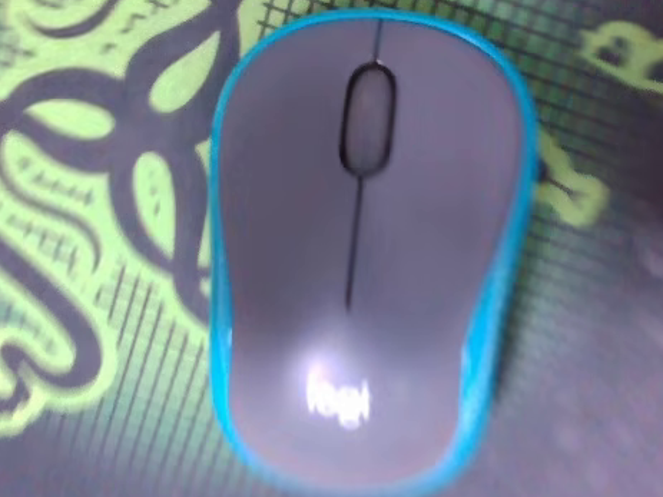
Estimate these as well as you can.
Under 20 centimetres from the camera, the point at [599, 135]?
yep
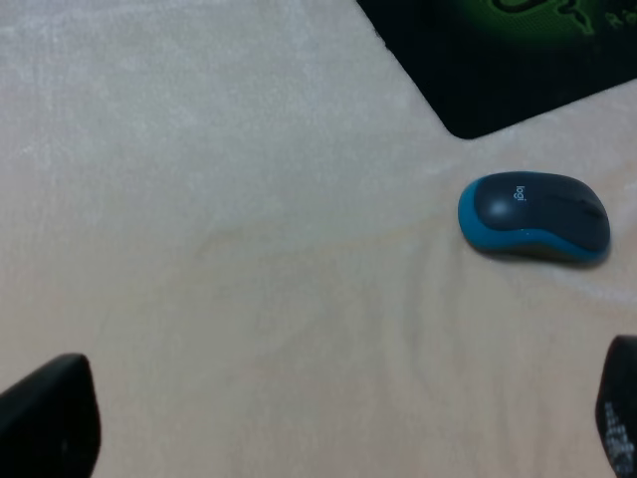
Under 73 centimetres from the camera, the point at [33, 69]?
yep
